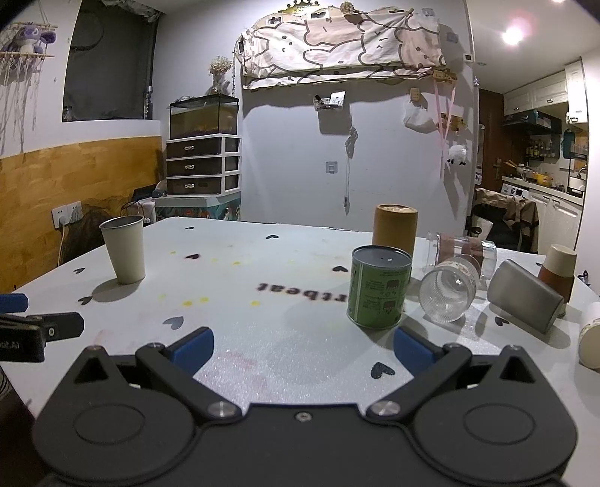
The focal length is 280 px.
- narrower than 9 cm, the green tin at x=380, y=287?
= yes
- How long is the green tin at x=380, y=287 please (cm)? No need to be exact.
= 10
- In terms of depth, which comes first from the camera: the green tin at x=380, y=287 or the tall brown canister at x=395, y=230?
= green tin
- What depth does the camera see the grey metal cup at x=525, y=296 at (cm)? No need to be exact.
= 29
